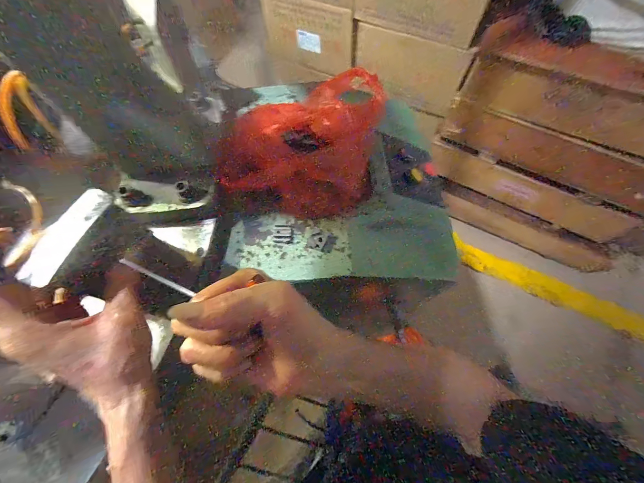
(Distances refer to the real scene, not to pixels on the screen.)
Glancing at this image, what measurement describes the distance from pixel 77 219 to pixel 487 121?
143.0 centimetres

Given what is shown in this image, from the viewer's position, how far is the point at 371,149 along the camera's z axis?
16.89 inches

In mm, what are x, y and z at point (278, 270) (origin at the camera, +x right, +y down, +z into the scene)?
(-55, 36, 363)

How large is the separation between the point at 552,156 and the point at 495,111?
295mm

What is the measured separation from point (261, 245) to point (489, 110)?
1261 millimetres

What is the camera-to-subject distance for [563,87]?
96.6 centimetres

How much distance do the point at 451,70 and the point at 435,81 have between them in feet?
0.267

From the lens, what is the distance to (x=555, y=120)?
1037mm

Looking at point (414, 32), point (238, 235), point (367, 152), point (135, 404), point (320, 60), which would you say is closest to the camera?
point (135, 404)

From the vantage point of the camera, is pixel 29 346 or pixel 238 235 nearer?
pixel 29 346

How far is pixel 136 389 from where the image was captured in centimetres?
23.6

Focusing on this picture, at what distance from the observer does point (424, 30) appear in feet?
3.519

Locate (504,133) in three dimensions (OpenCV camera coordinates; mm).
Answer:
(769, -453, 1211)

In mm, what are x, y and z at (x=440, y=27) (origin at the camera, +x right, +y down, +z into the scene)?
(426, -773, 1038)

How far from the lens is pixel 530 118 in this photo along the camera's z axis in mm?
1095

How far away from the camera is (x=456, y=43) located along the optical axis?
1.042 meters

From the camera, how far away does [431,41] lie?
1.090 meters

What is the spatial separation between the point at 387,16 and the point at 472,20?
311 millimetres

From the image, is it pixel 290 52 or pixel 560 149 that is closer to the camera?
pixel 560 149

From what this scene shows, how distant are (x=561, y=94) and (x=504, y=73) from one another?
21.3 cm

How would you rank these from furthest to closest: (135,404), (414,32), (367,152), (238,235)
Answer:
1. (414,32)
2. (367,152)
3. (238,235)
4. (135,404)

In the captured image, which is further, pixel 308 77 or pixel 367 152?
pixel 308 77

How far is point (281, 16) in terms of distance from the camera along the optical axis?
4.304 ft
